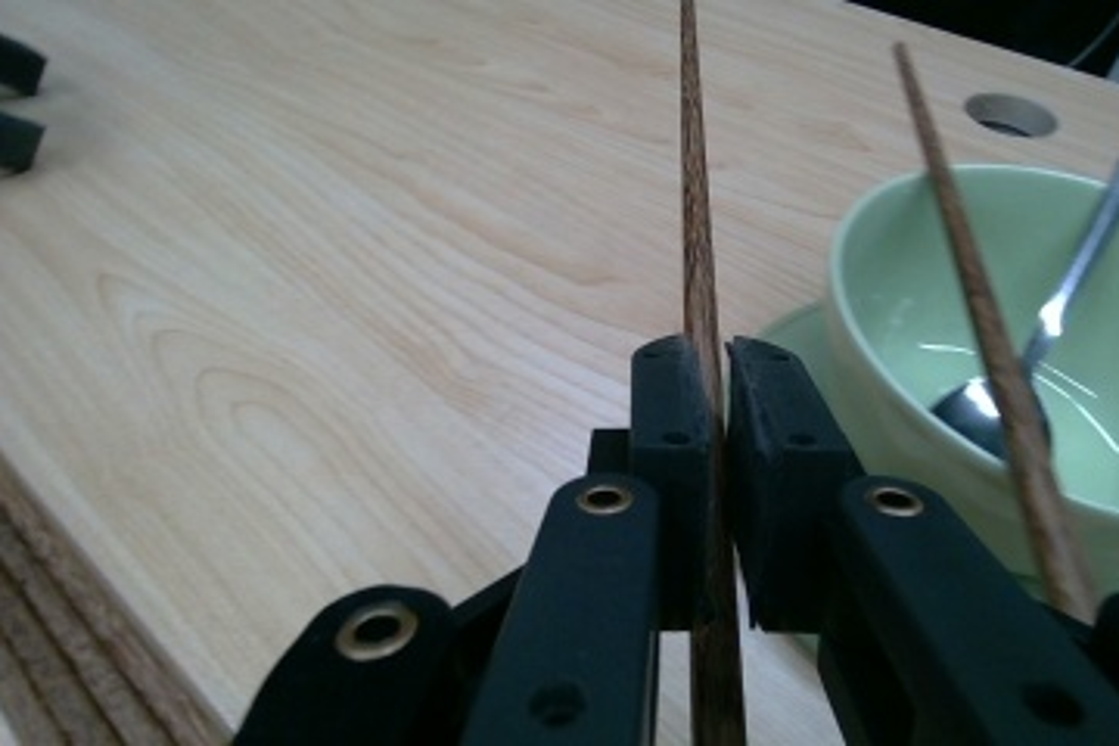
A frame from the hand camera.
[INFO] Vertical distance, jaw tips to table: 88 millimetres
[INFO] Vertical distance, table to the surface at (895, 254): 51 millimetres
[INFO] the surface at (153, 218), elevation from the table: 0 millimetres
